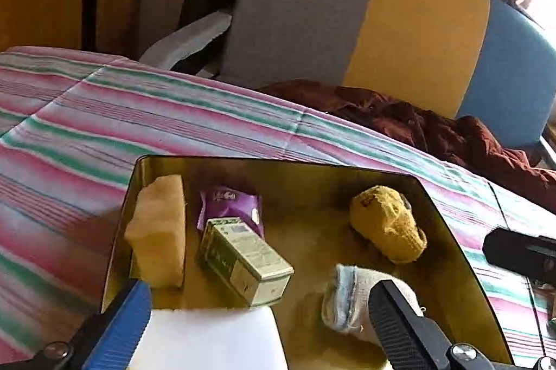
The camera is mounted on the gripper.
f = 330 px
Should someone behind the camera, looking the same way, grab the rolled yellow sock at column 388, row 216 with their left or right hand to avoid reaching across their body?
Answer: right
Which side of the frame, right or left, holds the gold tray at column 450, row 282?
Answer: right
